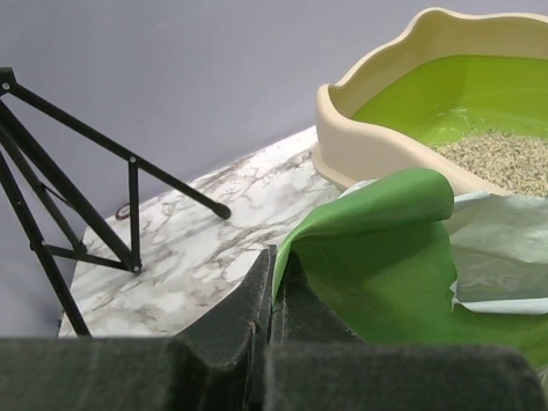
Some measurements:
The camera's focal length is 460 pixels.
> the depth at point column 546, row 151? Round it. Write numbers in words.
fifty-one centimetres
> Which is more close to camera, point column 96, row 218 or point column 109, row 396?
point column 109, row 396
> Camera-wise, point column 189, row 280 or point column 304, row 145, which is closer?
point column 189, row 280
